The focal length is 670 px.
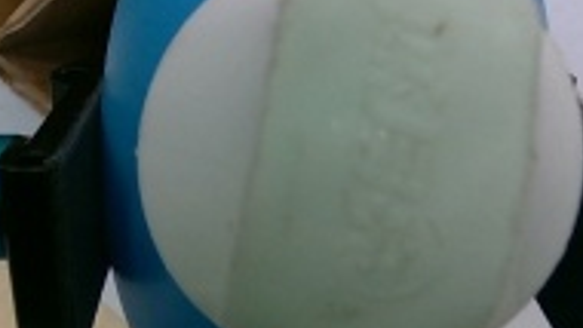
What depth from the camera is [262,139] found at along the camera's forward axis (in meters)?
0.061

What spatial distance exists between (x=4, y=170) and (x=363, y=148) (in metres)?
0.042

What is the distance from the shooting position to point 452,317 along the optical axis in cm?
6.7

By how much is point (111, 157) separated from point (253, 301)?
33mm

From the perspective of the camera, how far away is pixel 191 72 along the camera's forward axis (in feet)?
0.209

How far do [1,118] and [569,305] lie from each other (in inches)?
12.66

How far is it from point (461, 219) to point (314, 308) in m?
0.016

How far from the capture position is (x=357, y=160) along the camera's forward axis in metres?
0.061

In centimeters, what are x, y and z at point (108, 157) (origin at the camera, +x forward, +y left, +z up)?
(8.8, 2.5, 0.1)

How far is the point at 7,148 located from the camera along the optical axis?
0.271 ft

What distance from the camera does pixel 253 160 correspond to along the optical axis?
61 mm

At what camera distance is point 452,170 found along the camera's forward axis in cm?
6.2

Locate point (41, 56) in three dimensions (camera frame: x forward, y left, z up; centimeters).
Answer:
(19.7, 7.7, 3.3)

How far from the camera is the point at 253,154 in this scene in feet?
0.201

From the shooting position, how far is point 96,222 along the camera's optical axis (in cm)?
9.0

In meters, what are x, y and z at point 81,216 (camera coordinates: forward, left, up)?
(0.083, 0.026, -0.006)
